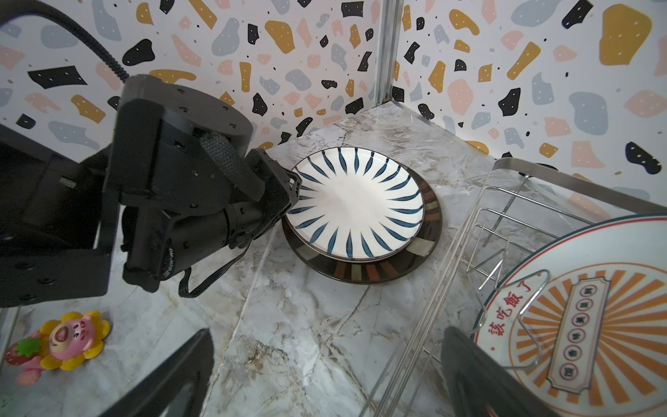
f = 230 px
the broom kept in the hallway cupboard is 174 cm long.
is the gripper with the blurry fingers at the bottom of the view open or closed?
it's open, with its two fingers spread well apart.

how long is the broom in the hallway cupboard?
it's 174 cm long.

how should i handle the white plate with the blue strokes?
grip it gently by the rim and keep it level so it doesn't slip or chip.

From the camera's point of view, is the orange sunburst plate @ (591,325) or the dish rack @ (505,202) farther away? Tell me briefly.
The farther one is the dish rack.

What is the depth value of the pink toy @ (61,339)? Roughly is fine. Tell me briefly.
Around 237 mm.

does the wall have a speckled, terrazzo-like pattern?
yes, it's covered in colourful terrazzo-like shapes.

